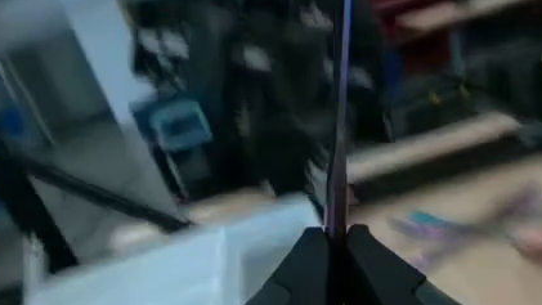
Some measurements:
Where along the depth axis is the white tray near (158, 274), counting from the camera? The depth is 52.6 cm.
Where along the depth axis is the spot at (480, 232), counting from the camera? The depth is 44.3 cm.
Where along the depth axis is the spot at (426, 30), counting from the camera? The depth is 279.2 cm.
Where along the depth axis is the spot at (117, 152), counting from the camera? The depth is 435.2 cm.
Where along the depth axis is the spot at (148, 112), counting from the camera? The depth is 259.1 cm.
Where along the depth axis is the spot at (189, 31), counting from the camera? The depth is 31.3 cm.
